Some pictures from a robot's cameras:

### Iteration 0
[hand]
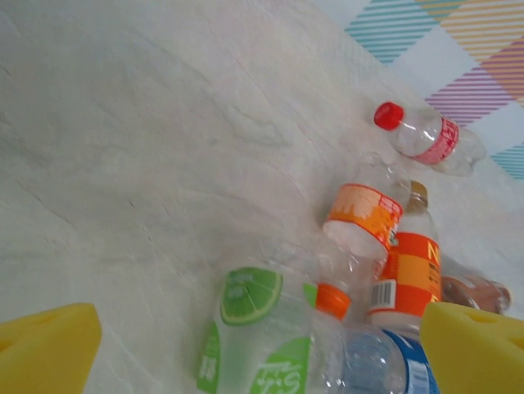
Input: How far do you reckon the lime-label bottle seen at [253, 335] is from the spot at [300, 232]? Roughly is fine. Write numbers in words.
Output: One hundred twenty-seven millimetres.
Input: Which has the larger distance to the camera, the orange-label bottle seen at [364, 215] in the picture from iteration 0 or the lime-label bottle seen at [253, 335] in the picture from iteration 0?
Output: The orange-label bottle.

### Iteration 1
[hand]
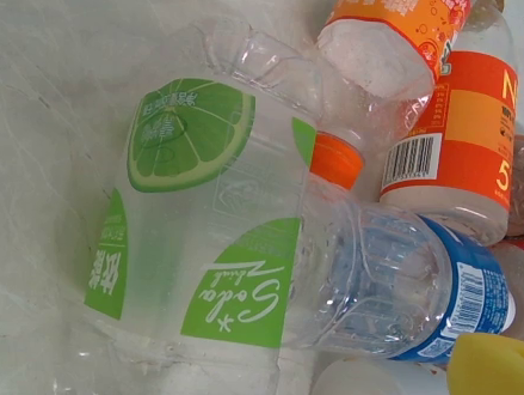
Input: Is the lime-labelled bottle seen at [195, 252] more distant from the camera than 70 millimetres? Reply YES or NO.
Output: YES.
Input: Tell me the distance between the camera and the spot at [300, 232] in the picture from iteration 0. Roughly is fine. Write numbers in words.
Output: Two hundred ninety millimetres.
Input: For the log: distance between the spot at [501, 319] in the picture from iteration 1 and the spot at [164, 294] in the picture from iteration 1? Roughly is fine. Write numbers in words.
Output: One hundred fifty-nine millimetres.

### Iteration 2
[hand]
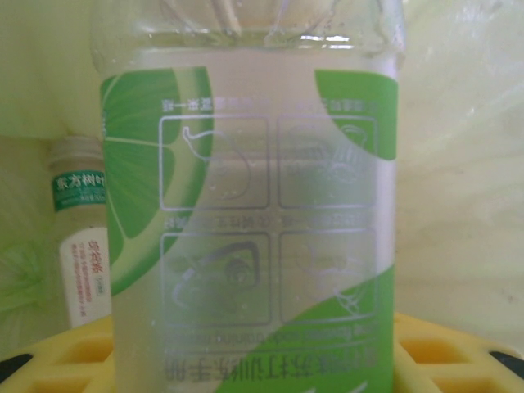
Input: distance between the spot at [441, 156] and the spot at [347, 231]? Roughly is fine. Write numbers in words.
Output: Ninety-one millimetres.
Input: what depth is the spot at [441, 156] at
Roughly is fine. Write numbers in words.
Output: One hundred twenty-three millimetres.
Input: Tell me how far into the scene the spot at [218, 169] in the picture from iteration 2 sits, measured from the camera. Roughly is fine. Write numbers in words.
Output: Fifty-three millimetres.

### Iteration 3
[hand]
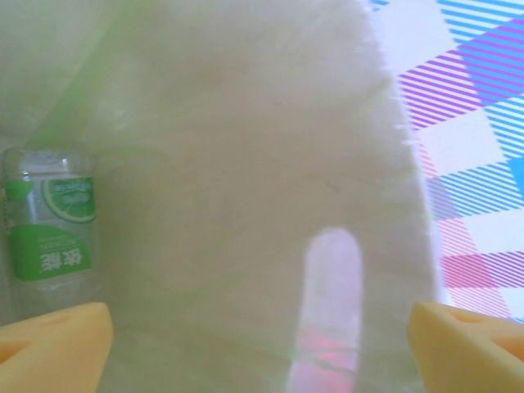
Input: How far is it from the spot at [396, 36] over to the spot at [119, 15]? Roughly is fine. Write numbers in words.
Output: Three hundred seventy-five millimetres.
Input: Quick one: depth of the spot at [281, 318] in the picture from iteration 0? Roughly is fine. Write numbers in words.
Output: One hundred eighty-eight millimetres.
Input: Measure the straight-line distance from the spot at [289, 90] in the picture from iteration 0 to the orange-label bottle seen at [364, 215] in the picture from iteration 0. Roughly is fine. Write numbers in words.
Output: One hundred sixty-two millimetres.

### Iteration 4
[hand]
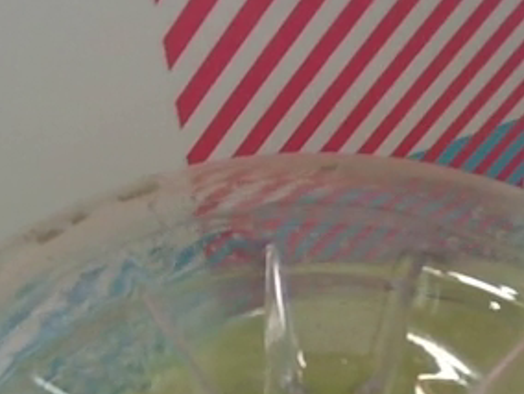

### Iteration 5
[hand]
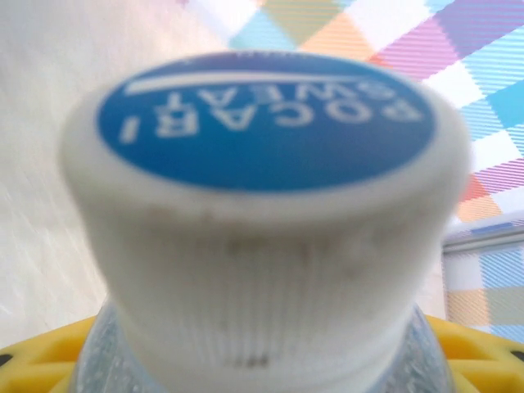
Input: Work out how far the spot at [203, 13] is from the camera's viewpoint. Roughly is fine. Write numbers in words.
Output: Five hundred eight millimetres.
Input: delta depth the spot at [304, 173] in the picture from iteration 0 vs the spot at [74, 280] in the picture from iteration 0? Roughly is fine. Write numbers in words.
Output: One hundred twenty-four millimetres.
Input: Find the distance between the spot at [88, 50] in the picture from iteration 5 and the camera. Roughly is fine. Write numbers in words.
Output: Three hundred sixty-six millimetres.
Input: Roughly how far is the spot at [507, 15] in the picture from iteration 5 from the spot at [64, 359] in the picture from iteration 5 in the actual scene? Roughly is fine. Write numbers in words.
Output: Five hundred eighty-seven millimetres.
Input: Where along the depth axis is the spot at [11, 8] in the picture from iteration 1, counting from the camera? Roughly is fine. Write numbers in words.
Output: One hundred fifty millimetres.
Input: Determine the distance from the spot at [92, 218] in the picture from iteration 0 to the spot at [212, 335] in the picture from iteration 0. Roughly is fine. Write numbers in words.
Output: One hundred seven millimetres.
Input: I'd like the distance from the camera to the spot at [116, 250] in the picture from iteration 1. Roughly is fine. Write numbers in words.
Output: One hundred thirty-six millimetres.
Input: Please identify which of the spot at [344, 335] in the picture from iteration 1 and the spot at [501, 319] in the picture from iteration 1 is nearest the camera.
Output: The spot at [344, 335] in the picture from iteration 1.
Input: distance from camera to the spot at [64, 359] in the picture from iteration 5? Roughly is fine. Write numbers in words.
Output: Sixty-four millimetres.
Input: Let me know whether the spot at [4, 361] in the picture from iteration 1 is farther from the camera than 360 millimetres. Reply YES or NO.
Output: NO.
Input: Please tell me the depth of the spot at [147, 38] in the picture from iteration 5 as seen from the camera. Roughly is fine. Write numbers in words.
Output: Four hundred twenty-seven millimetres.
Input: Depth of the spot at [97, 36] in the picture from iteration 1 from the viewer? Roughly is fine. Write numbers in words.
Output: One hundred sixty-nine millimetres.
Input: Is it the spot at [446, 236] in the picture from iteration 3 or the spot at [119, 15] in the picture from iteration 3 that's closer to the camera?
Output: The spot at [119, 15] in the picture from iteration 3.
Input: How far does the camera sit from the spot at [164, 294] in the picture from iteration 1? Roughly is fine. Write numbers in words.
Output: One hundred twenty-four millimetres.
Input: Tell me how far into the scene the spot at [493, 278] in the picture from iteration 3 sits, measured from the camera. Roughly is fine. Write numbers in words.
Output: Five hundred seventy-four millimetres.
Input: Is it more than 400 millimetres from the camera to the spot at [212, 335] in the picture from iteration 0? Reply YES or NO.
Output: NO.
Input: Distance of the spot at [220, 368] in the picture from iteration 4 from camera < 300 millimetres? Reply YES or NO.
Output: YES.
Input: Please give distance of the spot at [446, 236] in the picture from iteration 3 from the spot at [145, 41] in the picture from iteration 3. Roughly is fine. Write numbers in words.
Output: Five hundred eighty-four millimetres.
